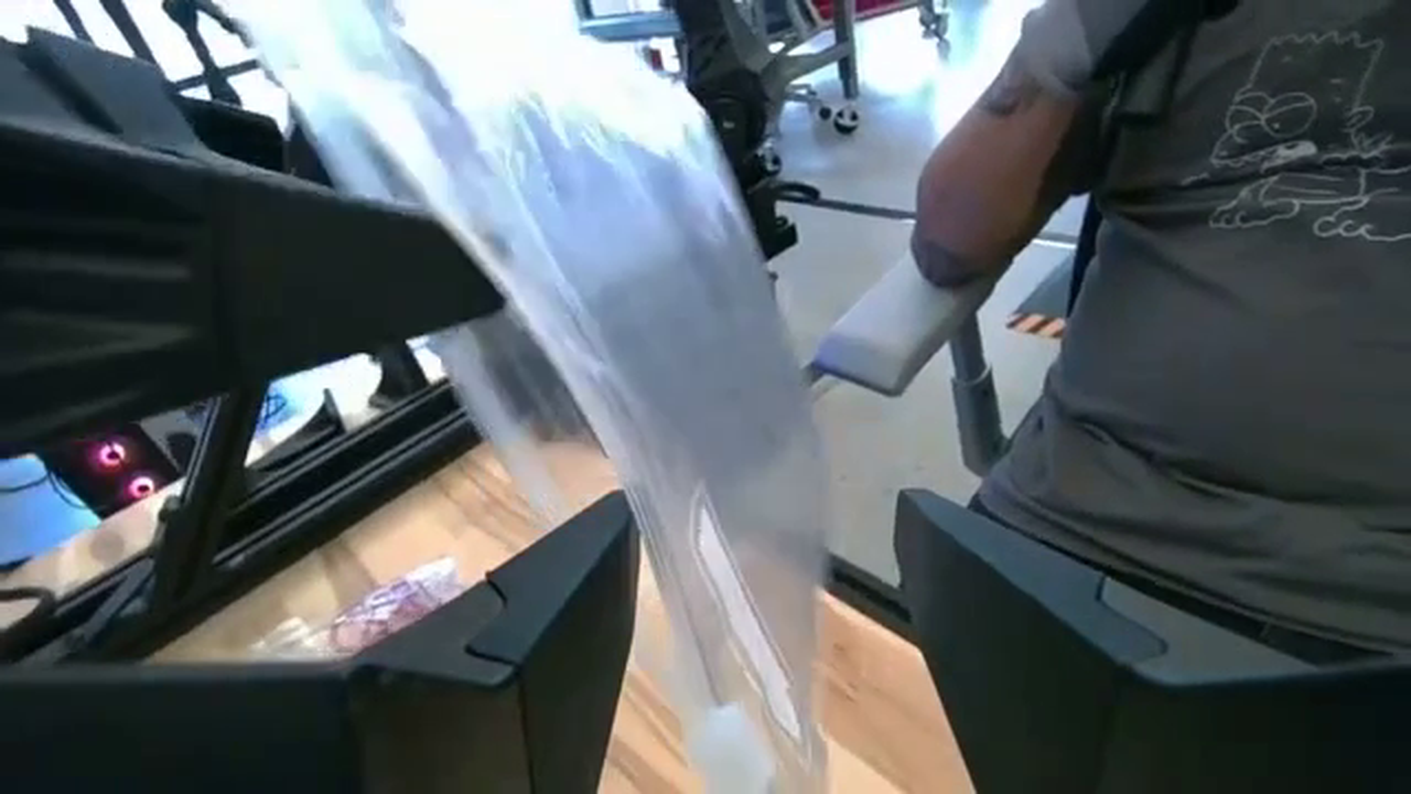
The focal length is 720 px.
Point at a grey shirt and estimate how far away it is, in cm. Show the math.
Location: (1207, 464)
Edges: (1196, 43), (1196, 594)
Span in pixels = 594 - 43 = 551 px
Real span ~ 39.2 cm
Depth = focal length * real span / span in pixels = 720 * 39.2 / 551 = 51.2 cm
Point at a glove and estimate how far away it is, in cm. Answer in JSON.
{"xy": [1090, 40], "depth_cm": 52.2}
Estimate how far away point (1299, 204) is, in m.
0.472
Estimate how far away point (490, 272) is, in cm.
9.9
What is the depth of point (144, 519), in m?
0.494
